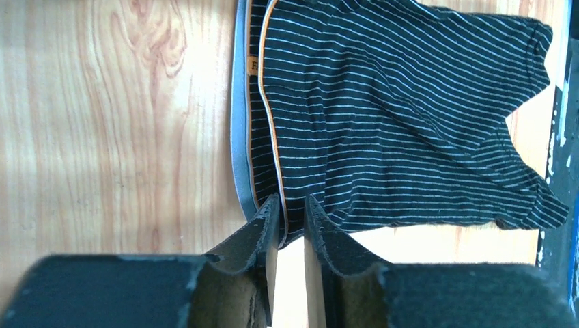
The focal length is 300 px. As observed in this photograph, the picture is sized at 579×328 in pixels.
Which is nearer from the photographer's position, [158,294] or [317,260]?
[158,294]

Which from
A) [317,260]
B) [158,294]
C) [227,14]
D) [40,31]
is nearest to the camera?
[158,294]

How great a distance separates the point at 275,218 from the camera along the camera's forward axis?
0.389ft

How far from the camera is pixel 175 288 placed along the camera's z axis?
3.2cm

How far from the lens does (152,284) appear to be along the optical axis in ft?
0.105

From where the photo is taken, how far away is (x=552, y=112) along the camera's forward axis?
11.73 inches

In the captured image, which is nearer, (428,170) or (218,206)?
(218,206)

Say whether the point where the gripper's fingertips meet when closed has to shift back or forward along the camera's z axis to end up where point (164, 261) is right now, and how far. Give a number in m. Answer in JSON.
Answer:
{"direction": "back", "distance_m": 0.115}

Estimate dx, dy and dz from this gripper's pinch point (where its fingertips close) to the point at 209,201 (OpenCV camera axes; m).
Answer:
(-0.046, 0.002, 0.015)

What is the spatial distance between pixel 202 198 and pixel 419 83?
0.168 meters

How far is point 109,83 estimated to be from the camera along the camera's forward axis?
0.459ft

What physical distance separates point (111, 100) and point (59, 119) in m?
0.023

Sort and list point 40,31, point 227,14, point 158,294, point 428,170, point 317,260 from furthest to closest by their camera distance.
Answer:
1. point 428,170
2. point 227,14
3. point 40,31
4. point 317,260
5. point 158,294

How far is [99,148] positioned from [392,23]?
0.192 meters

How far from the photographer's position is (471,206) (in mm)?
231

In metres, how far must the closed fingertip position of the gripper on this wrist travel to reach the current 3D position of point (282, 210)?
0.017

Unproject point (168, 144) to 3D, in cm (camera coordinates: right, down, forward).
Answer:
(-6.6, -1.2, 15.3)

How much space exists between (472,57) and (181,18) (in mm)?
210

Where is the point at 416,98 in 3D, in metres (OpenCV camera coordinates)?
(0.087, -0.049, 0.210)

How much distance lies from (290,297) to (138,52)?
166 mm

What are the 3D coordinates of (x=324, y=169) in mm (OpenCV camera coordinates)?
(18, 2, 180)

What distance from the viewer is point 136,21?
0.142m

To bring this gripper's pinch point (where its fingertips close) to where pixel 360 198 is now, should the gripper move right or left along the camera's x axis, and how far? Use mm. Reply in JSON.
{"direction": "right", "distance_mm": 44}

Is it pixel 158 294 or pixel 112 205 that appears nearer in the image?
pixel 158 294

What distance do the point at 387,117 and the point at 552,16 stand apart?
0.760ft

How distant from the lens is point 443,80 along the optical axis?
22.0 centimetres

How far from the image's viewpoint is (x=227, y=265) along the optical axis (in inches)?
2.68
